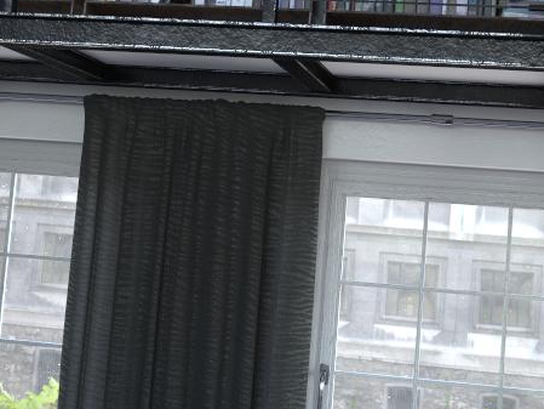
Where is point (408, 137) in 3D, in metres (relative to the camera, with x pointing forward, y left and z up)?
(3.98, -0.51, 0.25)

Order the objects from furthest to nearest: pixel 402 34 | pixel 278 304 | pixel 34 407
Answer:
pixel 34 407 > pixel 278 304 > pixel 402 34

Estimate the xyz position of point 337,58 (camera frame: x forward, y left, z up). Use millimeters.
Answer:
(3102, -191, 424)

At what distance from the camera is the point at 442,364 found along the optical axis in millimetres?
4070

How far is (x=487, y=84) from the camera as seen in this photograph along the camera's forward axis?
12.6 feet

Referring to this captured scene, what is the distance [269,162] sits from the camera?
3.99m

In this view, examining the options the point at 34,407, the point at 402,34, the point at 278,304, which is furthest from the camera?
the point at 34,407

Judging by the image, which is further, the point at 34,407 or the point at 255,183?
the point at 34,407

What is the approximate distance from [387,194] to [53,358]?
1488 mm

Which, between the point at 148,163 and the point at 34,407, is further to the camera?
the point at 34,407

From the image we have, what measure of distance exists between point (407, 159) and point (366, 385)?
88 cm

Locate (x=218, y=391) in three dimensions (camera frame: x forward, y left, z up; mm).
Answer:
(3994, 192, -677)

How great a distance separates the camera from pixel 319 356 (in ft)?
13.6

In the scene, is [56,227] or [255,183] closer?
[255,183]

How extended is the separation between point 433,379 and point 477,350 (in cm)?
20

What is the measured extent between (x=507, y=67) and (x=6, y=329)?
2422 millimetres

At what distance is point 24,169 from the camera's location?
4.42 meters

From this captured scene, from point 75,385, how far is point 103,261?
47 centimetres

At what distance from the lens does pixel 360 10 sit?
377cm

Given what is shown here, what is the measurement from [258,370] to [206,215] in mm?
601

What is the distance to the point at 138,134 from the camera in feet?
13.4

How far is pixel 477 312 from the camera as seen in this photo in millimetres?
4051

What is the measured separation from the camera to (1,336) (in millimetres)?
4448
